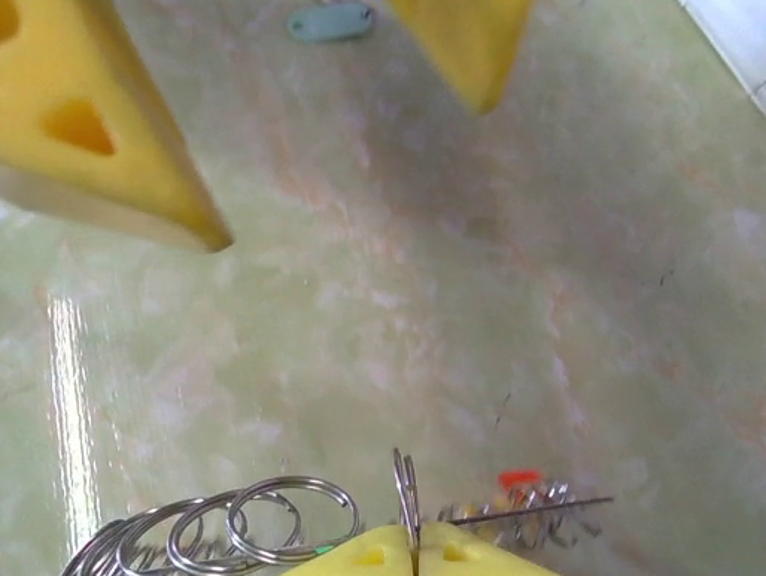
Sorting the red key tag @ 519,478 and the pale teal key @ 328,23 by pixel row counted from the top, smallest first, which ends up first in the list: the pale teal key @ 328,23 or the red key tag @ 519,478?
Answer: The pale teal key.
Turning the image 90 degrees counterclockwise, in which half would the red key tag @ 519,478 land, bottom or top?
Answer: Top.
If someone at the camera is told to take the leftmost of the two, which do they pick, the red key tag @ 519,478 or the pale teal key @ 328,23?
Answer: The pale teal key.
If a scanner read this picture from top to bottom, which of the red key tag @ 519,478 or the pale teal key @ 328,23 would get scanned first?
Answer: The pale teal key.
